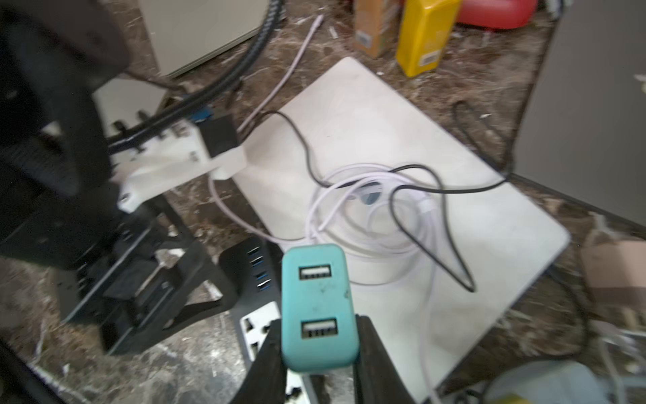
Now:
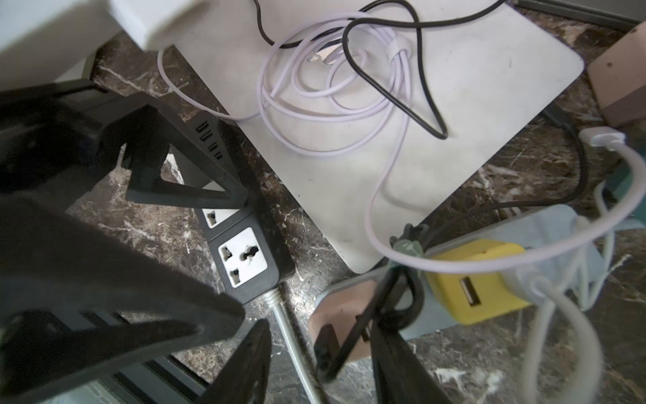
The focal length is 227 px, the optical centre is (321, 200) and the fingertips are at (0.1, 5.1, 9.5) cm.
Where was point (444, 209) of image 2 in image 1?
[474, 348]
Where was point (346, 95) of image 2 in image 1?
[384, 237]
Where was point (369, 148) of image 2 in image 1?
[404, 285]
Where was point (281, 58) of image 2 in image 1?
[326, 195]
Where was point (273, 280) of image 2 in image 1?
out of view
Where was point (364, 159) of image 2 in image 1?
[401, 296]
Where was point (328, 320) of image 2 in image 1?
out of view
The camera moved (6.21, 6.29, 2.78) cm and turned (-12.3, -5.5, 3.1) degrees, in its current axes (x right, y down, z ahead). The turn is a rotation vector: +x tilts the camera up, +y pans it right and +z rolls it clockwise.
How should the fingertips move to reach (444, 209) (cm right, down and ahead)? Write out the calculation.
Same point in image 1: (474, 348)
Lens distortion: small, but non-square pixels can throw off triangulation
Depth by eye ≈ 17.8 cm
Right of the camera = (x - centre x) · depth / focal length = (444 - 321) · 17.8 / 227 = 9.6 cm
Down from the camera = (y - centre y) · depth / focal length = (209 - 200) · 17.8 / 227 = 0.7 cm
From the fingertips = (right, down, depth) - fingertips = (9.6, 0.7, 17.8) - (0.1, 5.1, 9.5) = (9.5, -4.4, 8.3) cm
Would closing now pinch that exact spot? no
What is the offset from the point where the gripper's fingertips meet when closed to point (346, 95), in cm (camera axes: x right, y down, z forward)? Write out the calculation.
Same point in image 1: (384, 237)
Lens distortion: small, but non-square pixels can throw off triangulation
Depth by eye ≈ 19.2 cm
Right of the camera ≈ 2.1 cm
Down from the camera ≈ -8.3 cm
From the fingertips = (right, down, depth) - fingertips = (2.1, -8.3, 19.2) - (0.1, 5.1, 9.5) = (2.0, -13.4, 9.7) cm
Would closing now pinch that exact spot? no
